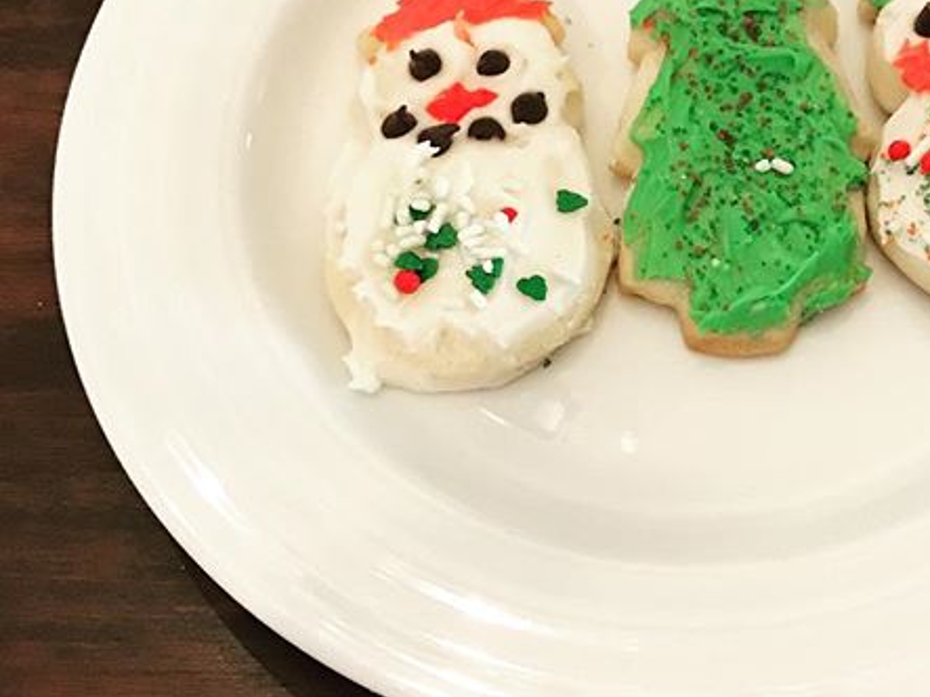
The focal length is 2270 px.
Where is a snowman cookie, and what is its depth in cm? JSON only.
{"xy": [462, 194], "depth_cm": 44.2}
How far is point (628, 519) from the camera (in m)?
0.43
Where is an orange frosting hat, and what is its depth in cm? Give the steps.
Position in the image: (458, 3)
Endpoints: (374, 26), (548, 1)
Apparent span = √((548 − 374)² + (26 − 1)²) = 176 px
True span ≈ 3.6 cm
Distance from the camera = focal length × true span / apparent span = 2270 × 3.6 / 176 = 46.4 cm
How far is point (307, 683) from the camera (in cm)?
42.2
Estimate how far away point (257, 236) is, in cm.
45.1
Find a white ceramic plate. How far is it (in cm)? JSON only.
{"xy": [632, 439], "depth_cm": 44.2}
